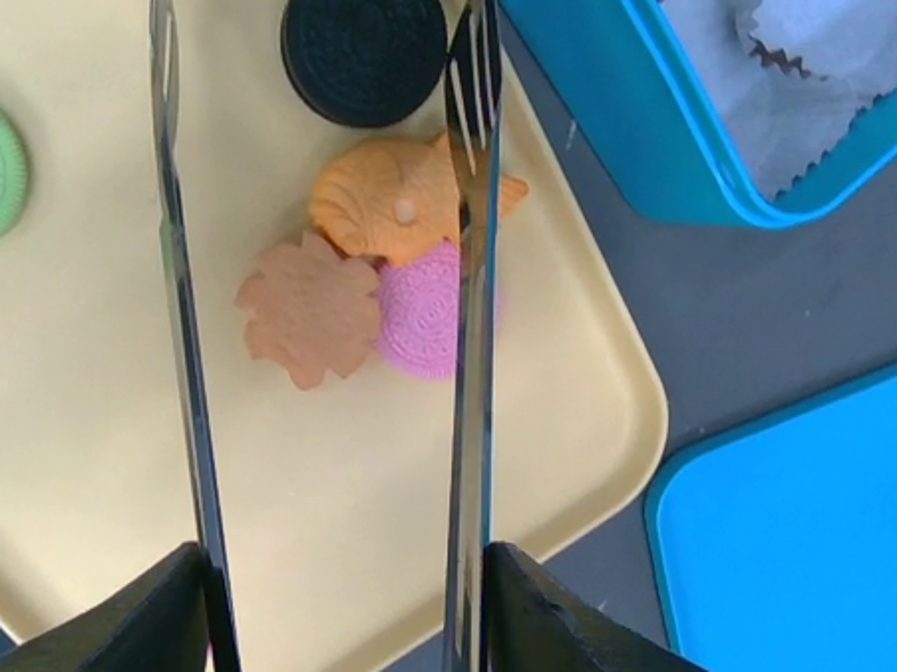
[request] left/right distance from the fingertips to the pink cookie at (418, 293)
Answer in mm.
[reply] 20 mm right
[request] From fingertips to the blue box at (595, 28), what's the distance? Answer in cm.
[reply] 15.4 cm
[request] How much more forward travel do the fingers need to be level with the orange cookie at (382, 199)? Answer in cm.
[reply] 11.7 cm
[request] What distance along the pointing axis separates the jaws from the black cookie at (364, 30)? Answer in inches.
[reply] 5.6 in
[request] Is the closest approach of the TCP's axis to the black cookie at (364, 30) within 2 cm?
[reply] No
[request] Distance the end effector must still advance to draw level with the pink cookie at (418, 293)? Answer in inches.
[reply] 4.4 in
